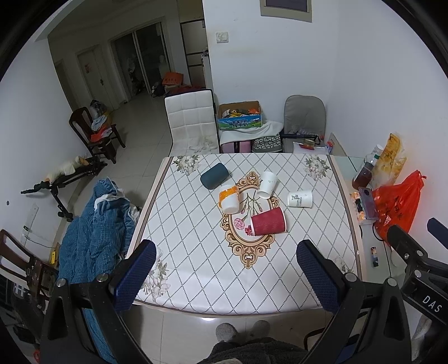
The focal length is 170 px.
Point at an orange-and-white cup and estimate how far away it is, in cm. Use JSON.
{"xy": [230, 198], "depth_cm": 60.8}
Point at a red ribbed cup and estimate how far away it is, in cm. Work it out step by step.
Position in the image: (268, 222)
Edge pixels: (266, 211), (271, 234)
Span in pixels = √((271 − 266)² + (234 − 211)²) = 24 px
Actual span ≈ 7.8 cm
Depth = focal length × actual span / span in pixels = 170 × 7.8 / 24 = 55.2 cm
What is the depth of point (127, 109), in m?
3.465
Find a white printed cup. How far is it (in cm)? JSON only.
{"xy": [300, 199], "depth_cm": 58.7}
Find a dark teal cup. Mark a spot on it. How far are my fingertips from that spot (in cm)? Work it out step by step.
Where the fingertips would meet: pixel (225, 235), depth ≈ 13.1 cm
Dark teal cup: pixel (214, 175), depth ≈ 69.3 cm
Ahead = object depth − fingertip depth = 69.3 − 13.1 = 56.2 cm
Right of the fingertips ≈ -4.4 cm
Down from the fingertips ≈ -9.4 cm
Straight-line distance = √(ahead² + right² + down²) = √(56.2² + (-4.4)² + (-9.4)²) = 57.2 cm
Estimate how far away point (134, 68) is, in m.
3.449
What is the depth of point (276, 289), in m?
0.456
